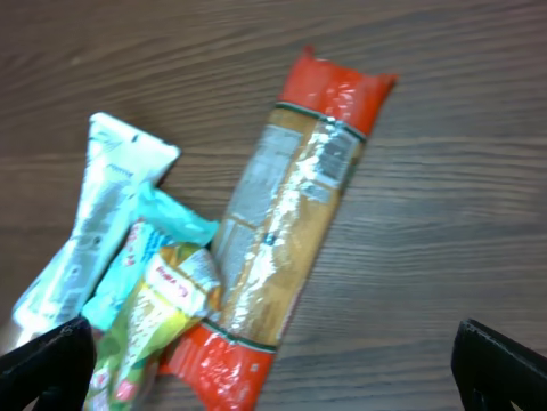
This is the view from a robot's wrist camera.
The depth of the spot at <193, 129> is 0.35 meters.
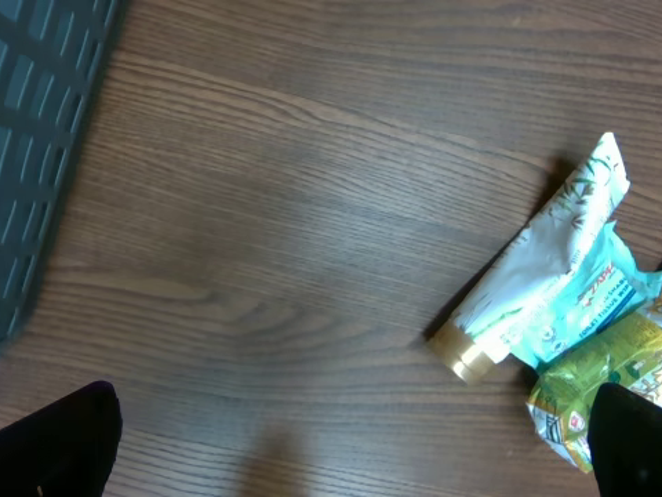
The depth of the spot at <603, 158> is 0.31 meters.
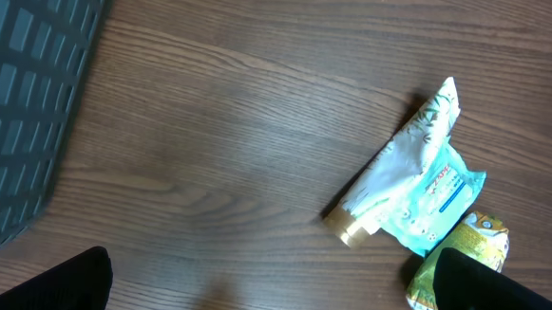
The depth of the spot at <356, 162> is 0.37 meters.
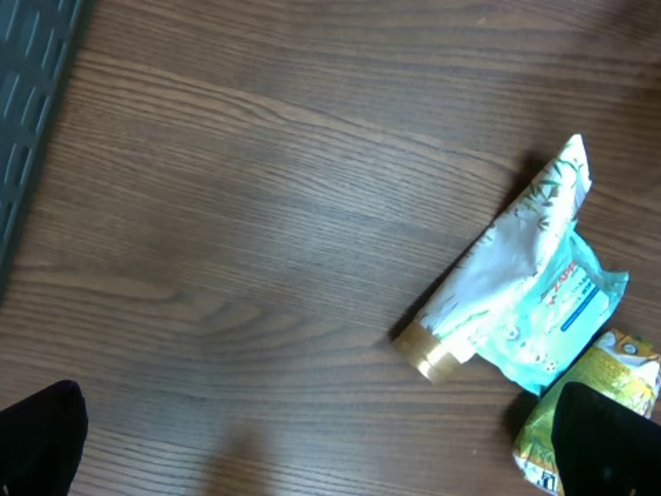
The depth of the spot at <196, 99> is 0.34 meters.
